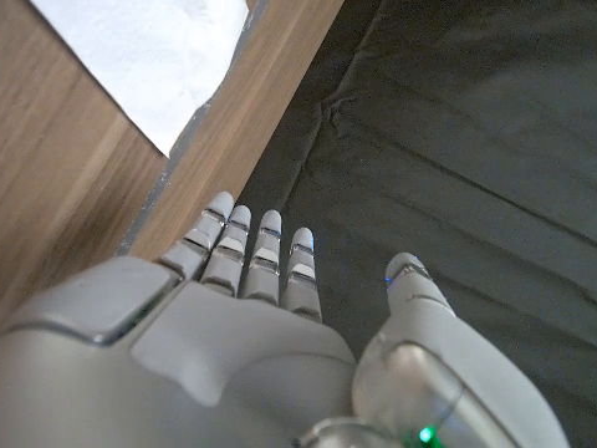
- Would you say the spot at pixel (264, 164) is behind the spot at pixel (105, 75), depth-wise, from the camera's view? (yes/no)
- Yes.
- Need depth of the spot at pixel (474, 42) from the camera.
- About 0.572m.
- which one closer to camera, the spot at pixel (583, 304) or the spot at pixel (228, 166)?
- The spot at pixel (228, 166).
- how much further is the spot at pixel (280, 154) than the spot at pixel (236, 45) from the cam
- About 0.258m.
